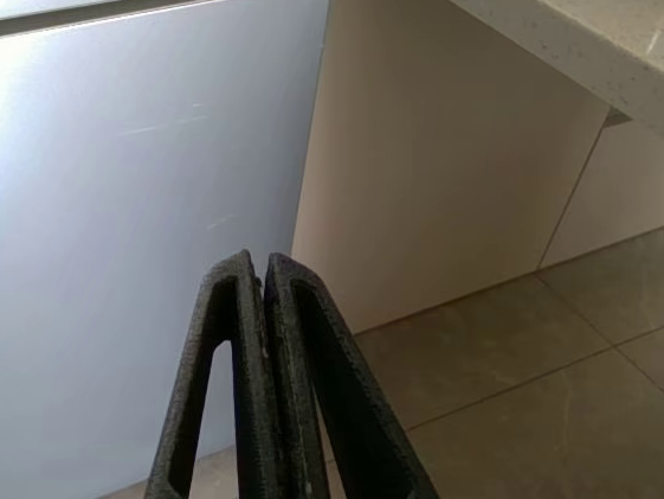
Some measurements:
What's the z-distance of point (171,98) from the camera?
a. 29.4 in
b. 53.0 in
a
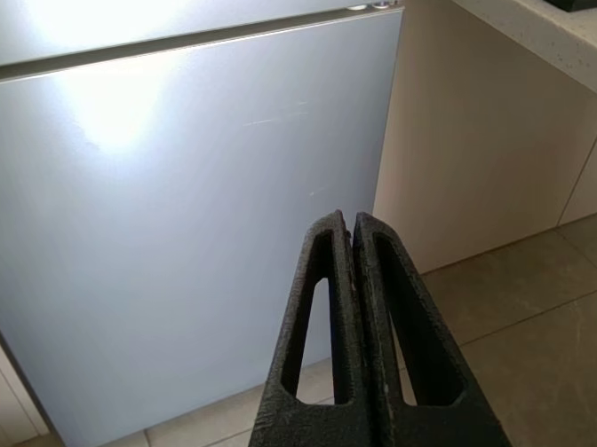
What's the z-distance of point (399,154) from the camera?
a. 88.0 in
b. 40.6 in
b
